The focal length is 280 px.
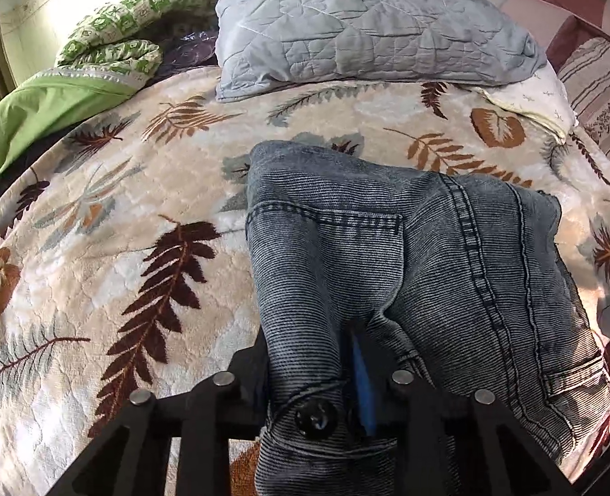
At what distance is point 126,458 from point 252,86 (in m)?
0.46

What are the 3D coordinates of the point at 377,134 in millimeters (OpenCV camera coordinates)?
(81, -130, 291)

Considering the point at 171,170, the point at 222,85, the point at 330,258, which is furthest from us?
the point at 222,85

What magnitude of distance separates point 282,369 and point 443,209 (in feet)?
0.36

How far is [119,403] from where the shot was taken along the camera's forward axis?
0.399 ft

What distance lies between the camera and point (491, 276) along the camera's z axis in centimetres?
11.6

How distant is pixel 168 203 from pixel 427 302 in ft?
0.73

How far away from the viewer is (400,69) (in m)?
0.38

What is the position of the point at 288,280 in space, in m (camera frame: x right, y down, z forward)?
(-0.007, 0.013, 0.115)

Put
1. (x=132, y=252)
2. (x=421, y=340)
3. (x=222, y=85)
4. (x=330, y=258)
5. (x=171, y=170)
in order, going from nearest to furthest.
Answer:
(x=421, y=340), (x=330, y=258), (x=132, y=252), (x=171, y=170), (x=222, y=85)

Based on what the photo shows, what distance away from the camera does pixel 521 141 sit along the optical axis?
30.6cm

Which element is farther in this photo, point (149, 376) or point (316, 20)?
point (316, 20)

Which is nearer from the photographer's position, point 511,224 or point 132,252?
point 511,224

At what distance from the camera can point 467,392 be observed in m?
0.09

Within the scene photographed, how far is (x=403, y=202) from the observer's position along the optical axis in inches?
5.51

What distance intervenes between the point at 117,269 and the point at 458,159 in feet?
1.14

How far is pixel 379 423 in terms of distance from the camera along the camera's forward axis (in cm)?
6.0

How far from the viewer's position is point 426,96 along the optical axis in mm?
371

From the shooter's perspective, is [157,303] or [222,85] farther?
[222,85]

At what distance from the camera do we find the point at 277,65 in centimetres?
35.6

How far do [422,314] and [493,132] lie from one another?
35.9 centimetres

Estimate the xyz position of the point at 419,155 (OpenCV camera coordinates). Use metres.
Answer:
(0.121, -0.099, 0.267)

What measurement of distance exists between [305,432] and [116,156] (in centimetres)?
38.9
